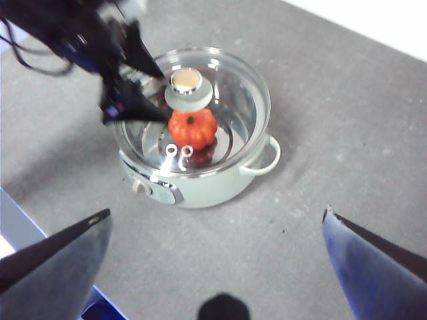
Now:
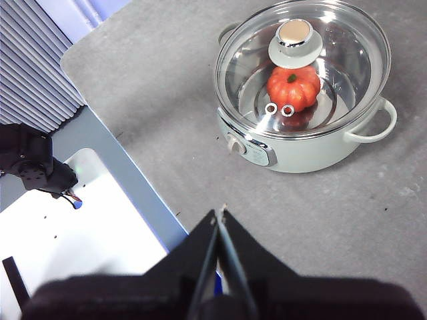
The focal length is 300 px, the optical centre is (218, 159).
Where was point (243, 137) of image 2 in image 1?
[147, 178]
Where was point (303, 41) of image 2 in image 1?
[195, 88]
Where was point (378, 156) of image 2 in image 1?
[272, 184]
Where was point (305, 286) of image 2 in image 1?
on the gripper
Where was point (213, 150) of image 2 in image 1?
[119, 193]
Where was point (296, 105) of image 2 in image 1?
[196, 144]
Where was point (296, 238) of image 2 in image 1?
[209, 272]
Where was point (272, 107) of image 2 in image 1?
[172, 149]
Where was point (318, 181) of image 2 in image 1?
[224, 213]
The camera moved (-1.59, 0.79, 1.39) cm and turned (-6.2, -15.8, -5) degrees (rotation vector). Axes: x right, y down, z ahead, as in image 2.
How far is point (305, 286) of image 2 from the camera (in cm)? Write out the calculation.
Match in image 1: it moves with the camera, so can't triangulate
Depth by eye: about 5.6 cm
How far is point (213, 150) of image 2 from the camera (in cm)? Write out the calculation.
Match in image 1: (119, 193)
Lens distortion: small
Corrected for the turn = (119, 193) rotated by (6.2, 15.8, 5) degrees = (204, 155)
Disparity in x = 204 - 213 = -9 px, too small to triangulate
Depth by eye: about 55.8 cm
